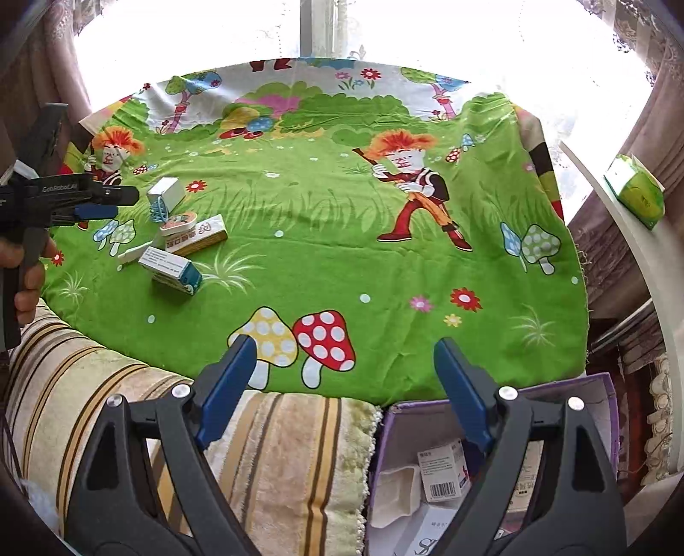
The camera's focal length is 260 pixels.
Locate the striped blanket with one point.
Answer: (278, 449)
Give a pixel on a carton, and its distance along the optical axis in mm.
Answer: (171, 267), 221 mm
